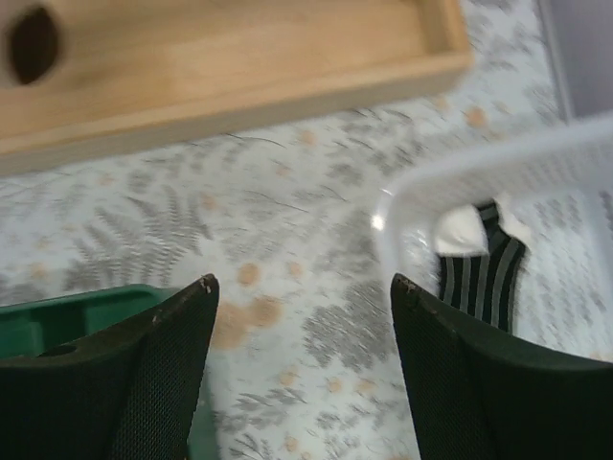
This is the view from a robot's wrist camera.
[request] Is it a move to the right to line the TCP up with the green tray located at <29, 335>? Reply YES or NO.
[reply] NO
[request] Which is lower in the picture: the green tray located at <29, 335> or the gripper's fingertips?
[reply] the green tray located at <29, 335>
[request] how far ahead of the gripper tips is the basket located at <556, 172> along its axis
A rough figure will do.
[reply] 16 centimeters
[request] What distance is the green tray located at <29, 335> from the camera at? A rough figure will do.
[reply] 36 centimeters
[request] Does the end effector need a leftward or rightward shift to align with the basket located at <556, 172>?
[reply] right
